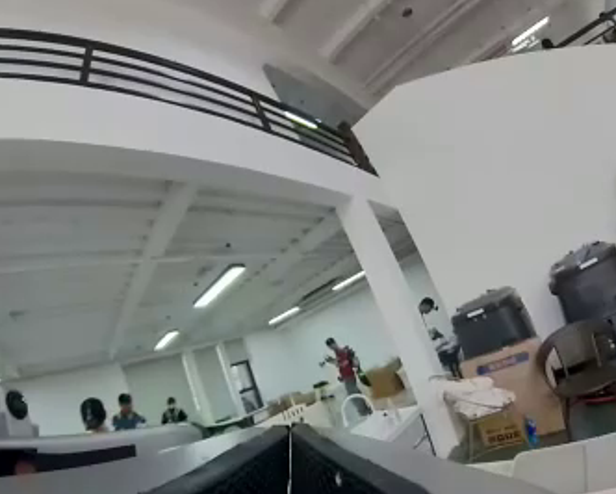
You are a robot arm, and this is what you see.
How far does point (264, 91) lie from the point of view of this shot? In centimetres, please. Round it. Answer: That's 301 cm.
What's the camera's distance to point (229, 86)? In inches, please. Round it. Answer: Roughly 92 in from the viewpoint.
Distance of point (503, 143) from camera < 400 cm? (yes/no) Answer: yes
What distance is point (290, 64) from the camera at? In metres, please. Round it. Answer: Approximately 3.73 m.
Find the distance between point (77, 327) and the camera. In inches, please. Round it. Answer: Estimated at 115 in.
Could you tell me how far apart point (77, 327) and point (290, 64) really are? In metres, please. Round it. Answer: Somewhere around 4.67 m.
